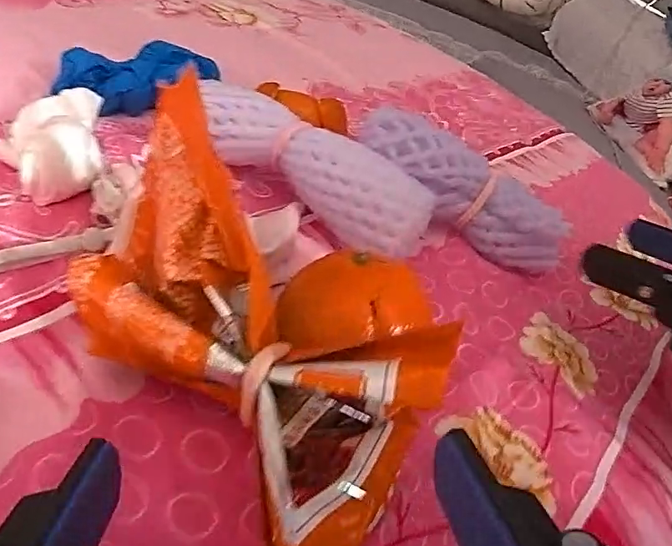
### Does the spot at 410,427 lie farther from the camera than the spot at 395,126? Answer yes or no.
no

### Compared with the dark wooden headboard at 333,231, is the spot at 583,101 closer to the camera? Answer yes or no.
not in view

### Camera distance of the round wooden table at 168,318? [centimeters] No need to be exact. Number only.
not in the image

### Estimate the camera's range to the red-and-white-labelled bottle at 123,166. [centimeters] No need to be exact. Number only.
can't see any red-and-white-labelled bottle

